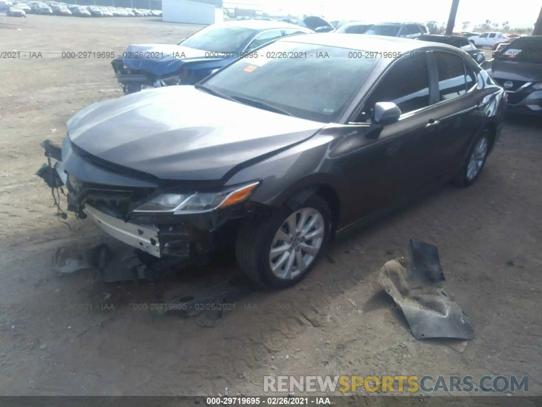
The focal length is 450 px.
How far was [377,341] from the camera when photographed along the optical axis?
3.01 m

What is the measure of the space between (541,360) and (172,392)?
2.38 m

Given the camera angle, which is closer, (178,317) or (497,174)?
(178,317)

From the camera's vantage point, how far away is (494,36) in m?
35.4

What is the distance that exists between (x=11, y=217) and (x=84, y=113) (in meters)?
1.33

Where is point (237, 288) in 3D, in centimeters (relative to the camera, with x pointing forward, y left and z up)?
(337, 25, -64)

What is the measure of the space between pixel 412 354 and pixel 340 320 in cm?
52

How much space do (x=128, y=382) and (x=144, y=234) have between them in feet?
2.82

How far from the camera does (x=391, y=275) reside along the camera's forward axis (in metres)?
3.53

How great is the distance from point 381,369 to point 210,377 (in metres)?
1.06

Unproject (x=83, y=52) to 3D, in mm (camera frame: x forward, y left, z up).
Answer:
(15656, 6527, 5256)

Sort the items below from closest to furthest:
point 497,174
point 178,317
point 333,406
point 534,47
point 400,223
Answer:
point 333,406, point 178,317, point 400,223, point 497,174, point 534,47

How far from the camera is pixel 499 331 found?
125 inches

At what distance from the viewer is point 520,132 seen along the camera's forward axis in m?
8.27

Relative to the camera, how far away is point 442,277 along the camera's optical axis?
360 cm

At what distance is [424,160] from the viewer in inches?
166

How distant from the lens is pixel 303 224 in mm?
3270

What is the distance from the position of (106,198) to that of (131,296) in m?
0.84

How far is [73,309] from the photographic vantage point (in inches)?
121

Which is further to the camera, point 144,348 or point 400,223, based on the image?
point 400,223

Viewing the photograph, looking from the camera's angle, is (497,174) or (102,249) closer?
(102,249)

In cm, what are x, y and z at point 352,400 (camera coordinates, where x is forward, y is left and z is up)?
(261, -48, -114)

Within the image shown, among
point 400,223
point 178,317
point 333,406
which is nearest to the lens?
point 333,406
